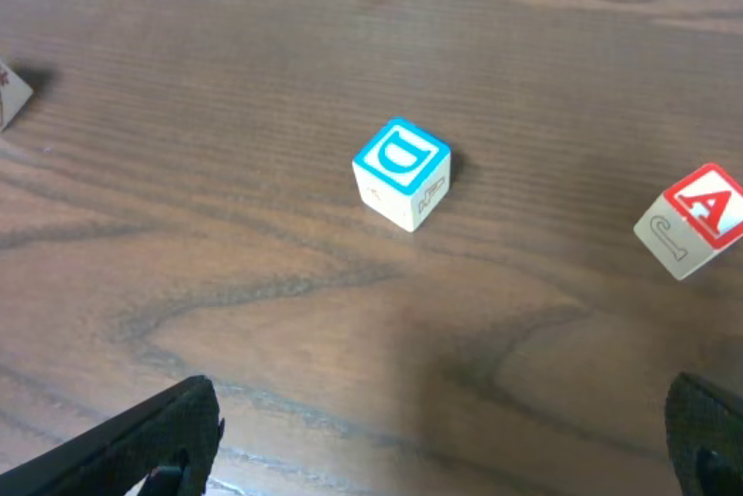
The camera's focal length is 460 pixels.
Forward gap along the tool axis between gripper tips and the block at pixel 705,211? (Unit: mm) 91 mm
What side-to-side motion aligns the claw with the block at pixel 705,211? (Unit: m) 0.101 m right
